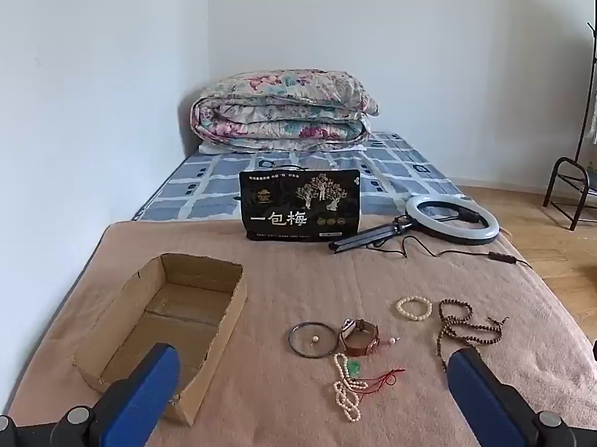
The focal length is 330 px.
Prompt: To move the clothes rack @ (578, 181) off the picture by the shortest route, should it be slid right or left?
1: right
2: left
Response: 1

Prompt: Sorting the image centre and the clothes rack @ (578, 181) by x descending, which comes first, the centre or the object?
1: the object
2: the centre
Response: 1

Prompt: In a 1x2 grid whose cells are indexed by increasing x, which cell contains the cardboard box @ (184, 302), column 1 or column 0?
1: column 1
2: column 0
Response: 2

